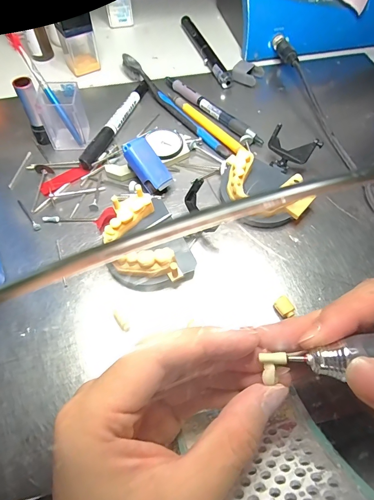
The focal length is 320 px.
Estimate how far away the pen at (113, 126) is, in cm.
32.0
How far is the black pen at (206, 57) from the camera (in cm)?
39.0
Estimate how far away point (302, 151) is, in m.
0.27
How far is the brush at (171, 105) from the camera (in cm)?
33.1
